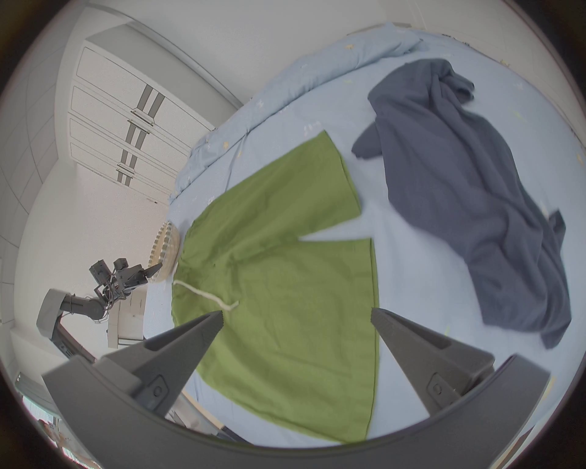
(1) Give me the depth of point (150, 182). (Unit: mm) No need to be exact.
Solution: 1436
(2) depth of point (166, 260)
(Unit: mm) No need to be exact.
Solution: 463
(3) Kindly provide the distance between point (414, 336) and point (426, 213). (Unit: mm) No need to be exact.
Solution: 144
(4) Depth estimate for point (400, 294), please. (Unit: mm) No need to be exact.
Solution: 142
(5) i need the depth for point (388, 173)
(Unit: mm) No need to be exact.
Solution: 183
